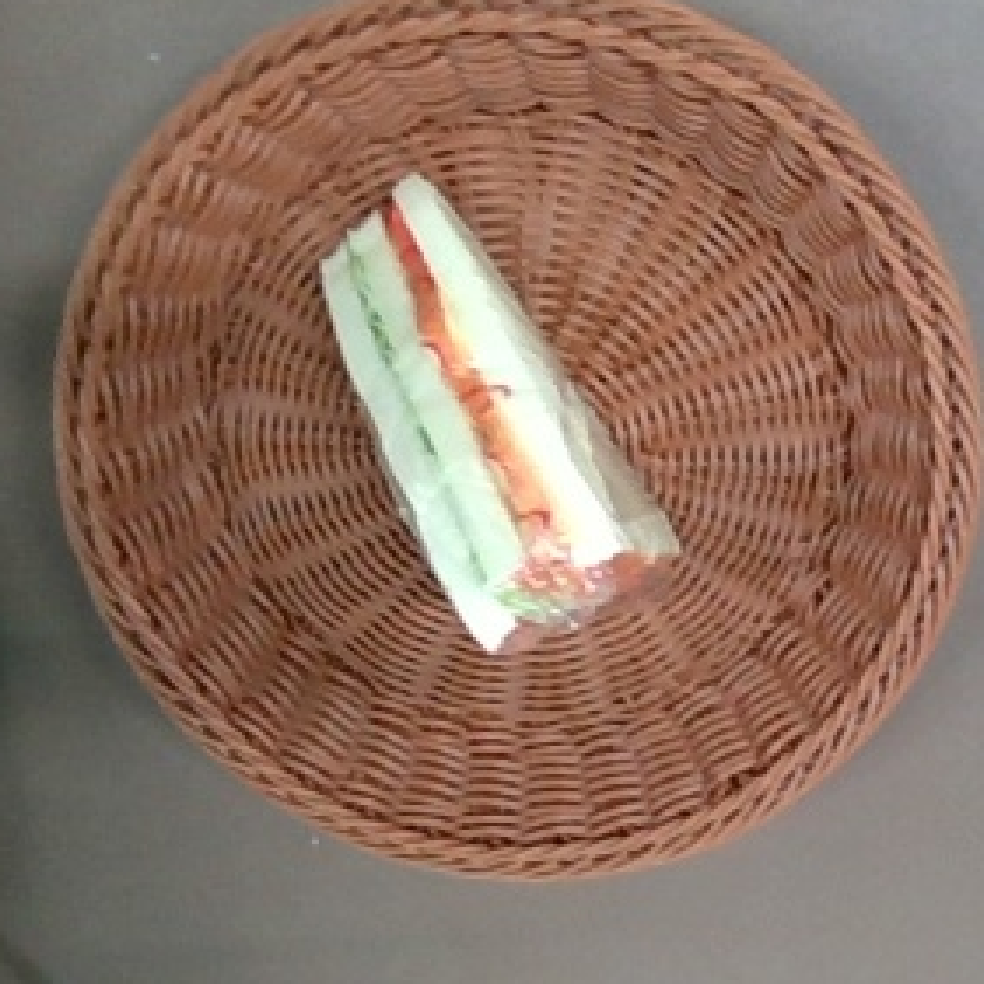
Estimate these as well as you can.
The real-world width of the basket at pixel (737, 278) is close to 11.4 inches.
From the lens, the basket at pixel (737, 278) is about 17.8 inches away.
